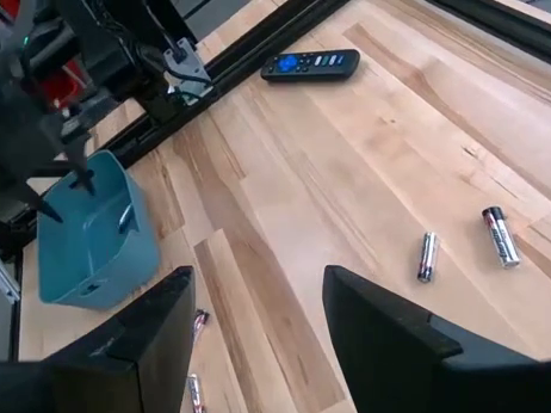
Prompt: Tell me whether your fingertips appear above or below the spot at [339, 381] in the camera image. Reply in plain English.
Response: In the camera image, the fingertips are above the spot at [339, 381].

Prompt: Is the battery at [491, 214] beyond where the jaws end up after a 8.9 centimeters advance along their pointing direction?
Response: Yep

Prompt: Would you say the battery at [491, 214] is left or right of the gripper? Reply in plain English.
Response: Pretty sure it's right.

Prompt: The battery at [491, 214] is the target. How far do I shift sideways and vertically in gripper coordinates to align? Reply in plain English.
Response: It's 20.9 centimeters right and 5.5 centimeters down.

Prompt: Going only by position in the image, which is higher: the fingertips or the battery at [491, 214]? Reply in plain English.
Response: In the image, the battery at [491, 214] appears higher than the fingertips.

